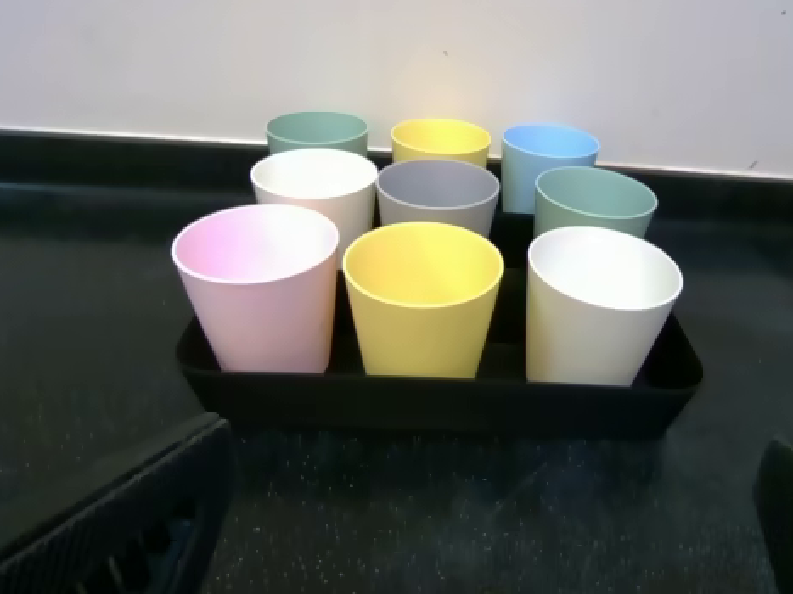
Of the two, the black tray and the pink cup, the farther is the black tray.
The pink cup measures 2.7 inches across.
